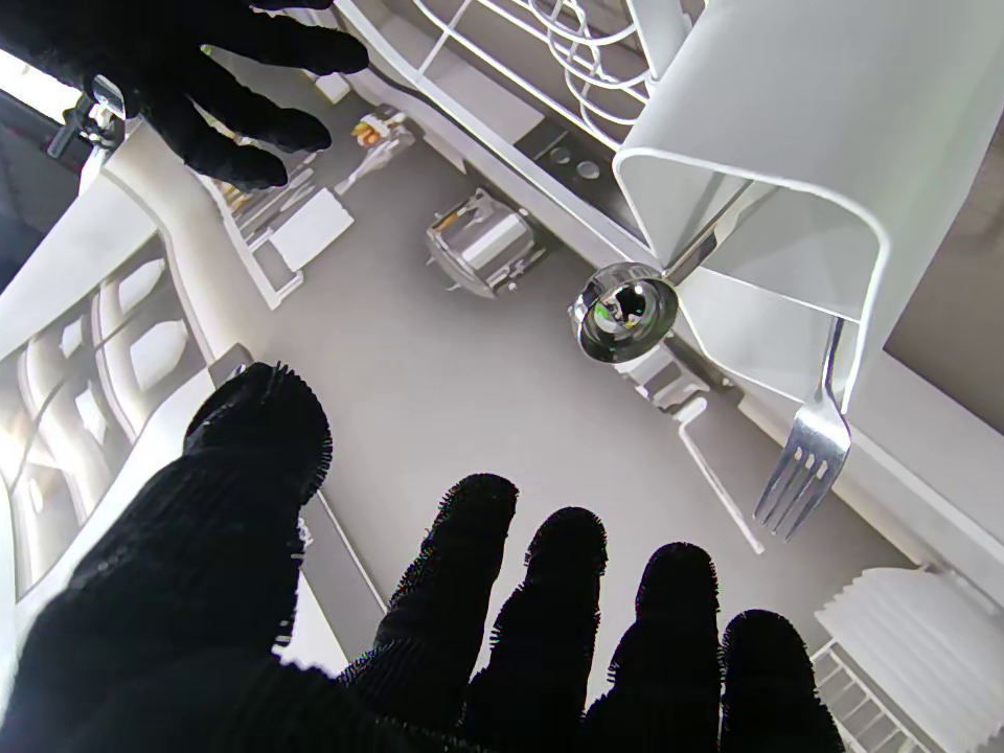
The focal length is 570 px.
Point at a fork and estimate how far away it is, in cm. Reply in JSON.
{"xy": [817, 446], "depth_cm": 21.2}
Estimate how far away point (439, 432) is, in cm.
53.9
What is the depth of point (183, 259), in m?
0.825
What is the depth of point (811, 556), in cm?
39.6
